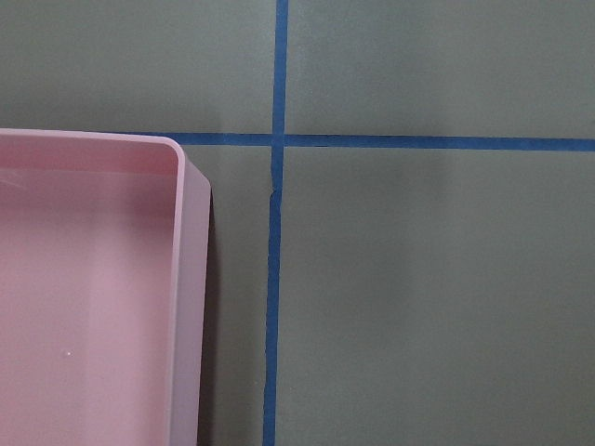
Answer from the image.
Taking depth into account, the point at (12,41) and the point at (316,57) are 10.5 inches apart.
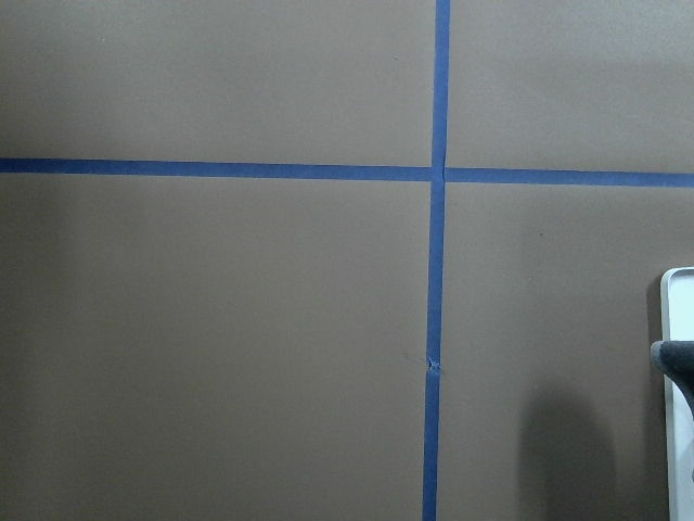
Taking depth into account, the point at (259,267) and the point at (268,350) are 2.3 inches apart.
